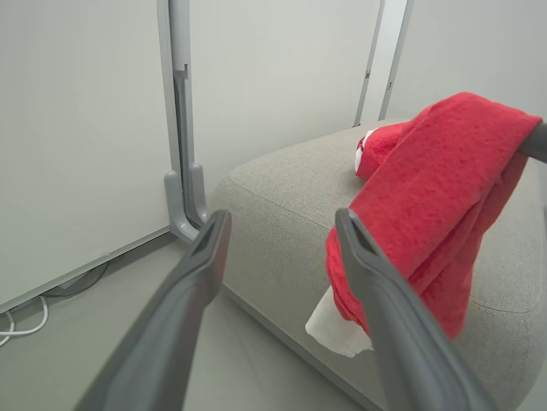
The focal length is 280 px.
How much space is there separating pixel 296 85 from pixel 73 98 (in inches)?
27.41

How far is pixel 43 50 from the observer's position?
1.497 ft

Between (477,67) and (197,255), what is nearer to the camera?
(197,255)

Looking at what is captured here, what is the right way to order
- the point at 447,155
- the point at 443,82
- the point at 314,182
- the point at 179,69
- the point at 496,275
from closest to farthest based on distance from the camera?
the point at 447,155 → the point at 496,275 → the point at 314,182 → the point at 179,69 → the point at 443,82

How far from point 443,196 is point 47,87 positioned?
623mm

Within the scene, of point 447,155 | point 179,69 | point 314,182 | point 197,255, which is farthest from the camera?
point 179,69

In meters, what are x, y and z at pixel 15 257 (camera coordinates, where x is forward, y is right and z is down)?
(0.546, -0.497, 0.101)

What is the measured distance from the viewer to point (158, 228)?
2.586 ft

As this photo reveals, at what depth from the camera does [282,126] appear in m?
1.033

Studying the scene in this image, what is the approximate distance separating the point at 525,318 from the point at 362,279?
1.116 ft

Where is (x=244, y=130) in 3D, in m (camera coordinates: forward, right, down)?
(0.890, -0.093, -0.241)

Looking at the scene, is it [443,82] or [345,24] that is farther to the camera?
[443,82]

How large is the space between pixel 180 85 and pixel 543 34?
1.317 m

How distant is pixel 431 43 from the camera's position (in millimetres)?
1168

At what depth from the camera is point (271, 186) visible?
482mm

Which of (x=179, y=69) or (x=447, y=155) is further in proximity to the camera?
(x=179, y=69)

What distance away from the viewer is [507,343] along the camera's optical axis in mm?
277

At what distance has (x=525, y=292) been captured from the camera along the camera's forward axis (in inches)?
11.73

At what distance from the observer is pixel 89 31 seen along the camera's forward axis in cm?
49.4

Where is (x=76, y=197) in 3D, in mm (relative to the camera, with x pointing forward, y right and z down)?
(592, -410, -16)

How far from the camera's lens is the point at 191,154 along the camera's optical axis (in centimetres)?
77.4

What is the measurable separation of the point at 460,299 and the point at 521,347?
0.151 m

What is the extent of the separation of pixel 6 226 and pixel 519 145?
2.415 feet
